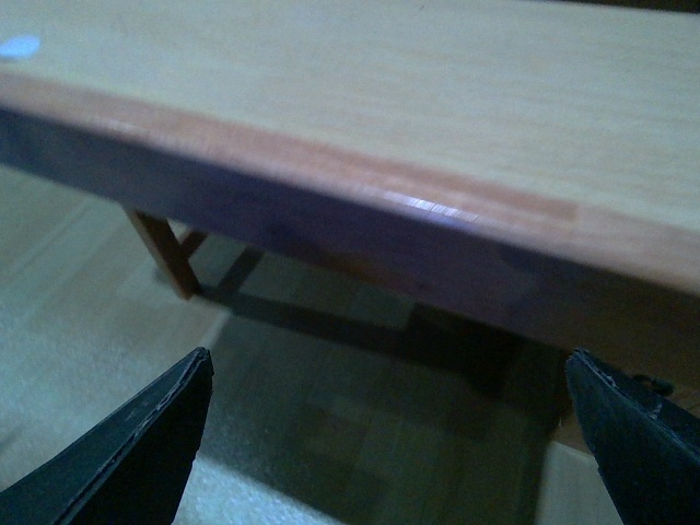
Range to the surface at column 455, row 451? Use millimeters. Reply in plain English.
Close to 772 mm.
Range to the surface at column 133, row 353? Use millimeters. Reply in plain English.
Close to 853 mm.
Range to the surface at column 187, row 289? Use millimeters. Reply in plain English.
Close to 896 mm.
